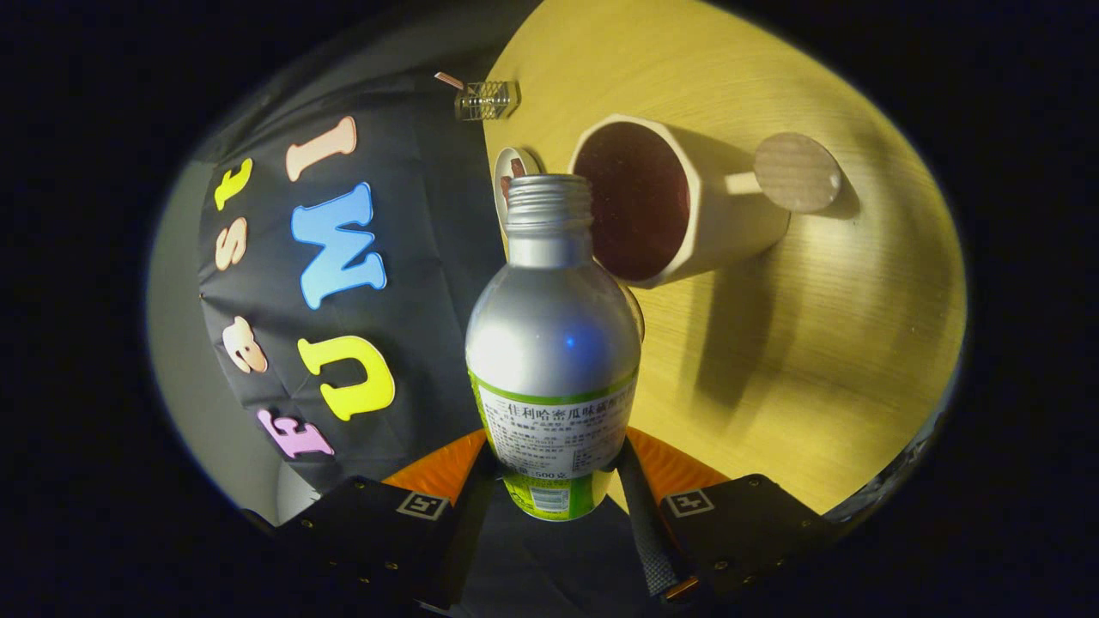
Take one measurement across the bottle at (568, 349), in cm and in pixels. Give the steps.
True span ≈ 5.8 cm
Edges: (467, 329), (638, 364)
Span in the image = √((638 − 467)² + (364 − 329)²) = 175 px
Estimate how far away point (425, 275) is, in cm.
66.5
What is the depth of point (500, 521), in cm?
64.8
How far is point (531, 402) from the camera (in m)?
0.08
